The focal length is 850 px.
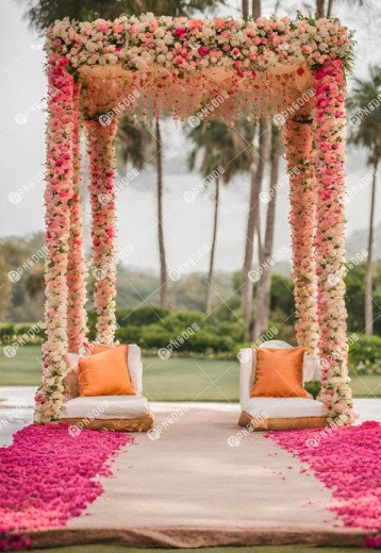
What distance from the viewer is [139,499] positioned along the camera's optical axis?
20.2 ft

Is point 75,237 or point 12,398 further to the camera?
point 12,398

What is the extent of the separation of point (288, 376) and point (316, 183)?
2.31 metres

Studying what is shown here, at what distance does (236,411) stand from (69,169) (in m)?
4.27

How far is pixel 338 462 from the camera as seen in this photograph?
7408 mm

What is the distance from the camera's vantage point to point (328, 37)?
944 cm

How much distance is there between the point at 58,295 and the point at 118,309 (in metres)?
21.1

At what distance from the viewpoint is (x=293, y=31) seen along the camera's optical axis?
9.42m

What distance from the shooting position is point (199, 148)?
36010mm

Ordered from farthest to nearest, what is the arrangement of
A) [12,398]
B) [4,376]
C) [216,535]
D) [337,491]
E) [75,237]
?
[4,376] > [12,398] > [75,237] > [337,491] > [216,535]

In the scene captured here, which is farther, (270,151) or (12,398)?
(270,151)

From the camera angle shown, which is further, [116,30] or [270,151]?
[270,151]

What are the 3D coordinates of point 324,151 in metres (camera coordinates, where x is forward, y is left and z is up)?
(9.58, -1.52, 1.42)

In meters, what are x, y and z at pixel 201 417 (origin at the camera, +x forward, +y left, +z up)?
(10.83, -0.14, -1.79)

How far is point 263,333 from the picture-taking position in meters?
21.1

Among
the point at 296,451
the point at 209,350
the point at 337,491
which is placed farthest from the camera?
the point at 209,350

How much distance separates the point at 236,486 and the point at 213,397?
7.68 m

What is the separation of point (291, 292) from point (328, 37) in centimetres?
2692

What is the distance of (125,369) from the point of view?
33.0ft

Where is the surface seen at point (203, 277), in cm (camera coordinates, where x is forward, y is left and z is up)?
(5206, -82, -3)

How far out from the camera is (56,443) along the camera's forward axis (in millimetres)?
8253

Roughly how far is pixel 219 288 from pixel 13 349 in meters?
28.3

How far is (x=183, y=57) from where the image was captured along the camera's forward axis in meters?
9.36
